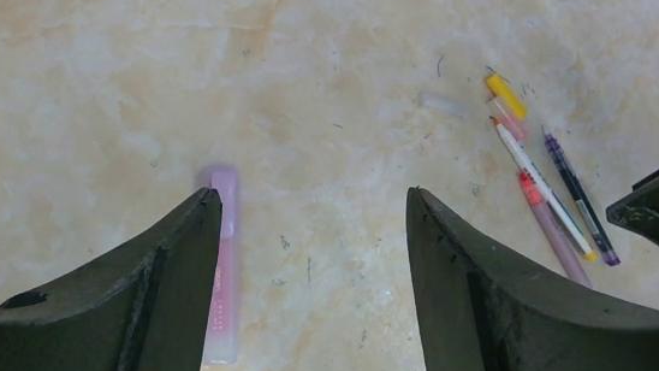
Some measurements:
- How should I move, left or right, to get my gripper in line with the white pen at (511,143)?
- right
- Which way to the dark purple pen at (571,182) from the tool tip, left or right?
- right
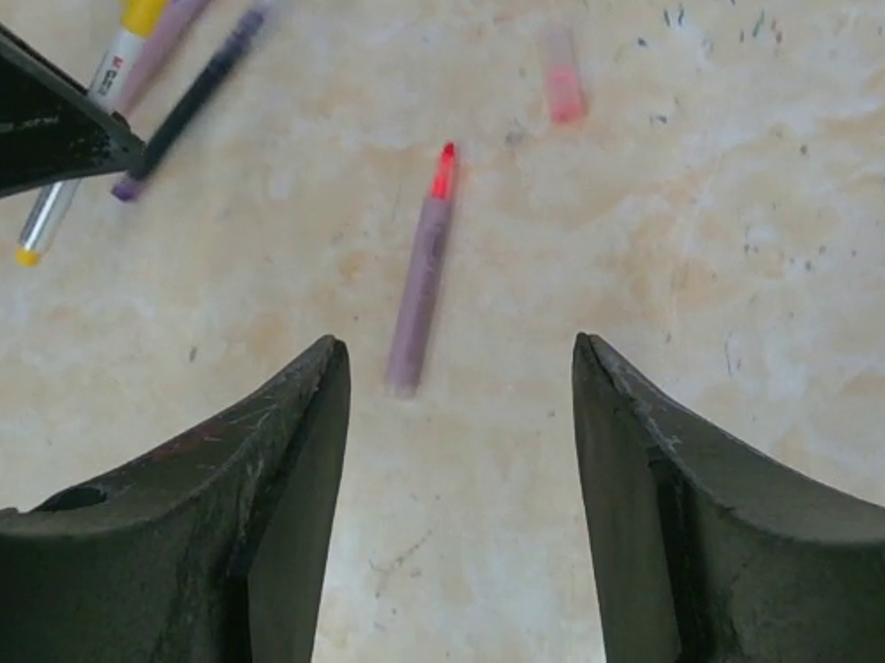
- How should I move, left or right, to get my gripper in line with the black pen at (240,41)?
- left
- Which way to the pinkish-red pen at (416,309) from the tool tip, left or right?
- left
